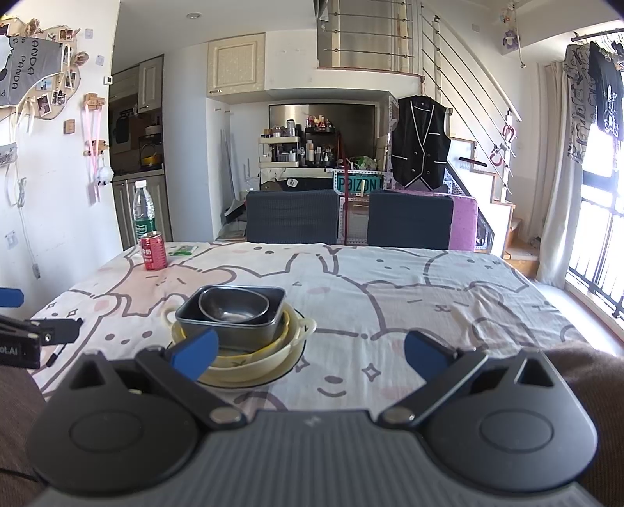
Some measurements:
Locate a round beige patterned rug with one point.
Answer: I don't see the round beige patterned rug anywhere in the frame.
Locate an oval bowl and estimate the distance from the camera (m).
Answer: (234, 306), 0.41 m
